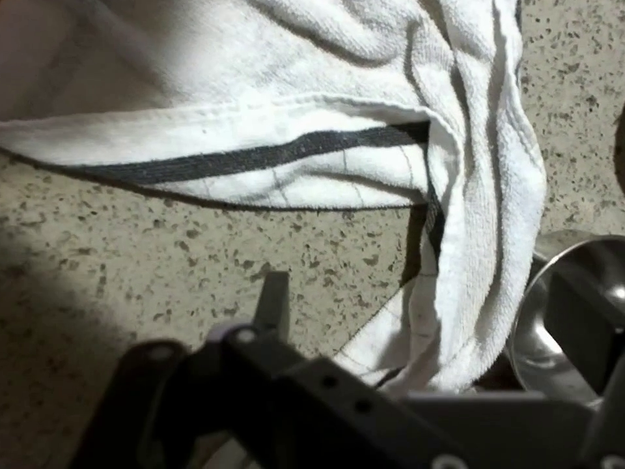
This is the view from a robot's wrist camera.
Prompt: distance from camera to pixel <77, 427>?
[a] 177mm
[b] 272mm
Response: b

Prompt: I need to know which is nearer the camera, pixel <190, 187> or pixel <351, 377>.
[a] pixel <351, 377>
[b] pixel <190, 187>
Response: a

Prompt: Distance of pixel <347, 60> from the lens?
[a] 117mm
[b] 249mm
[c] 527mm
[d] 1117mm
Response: b

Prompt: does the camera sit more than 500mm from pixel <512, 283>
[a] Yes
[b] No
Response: b

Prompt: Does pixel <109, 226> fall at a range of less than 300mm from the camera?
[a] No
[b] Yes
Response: b

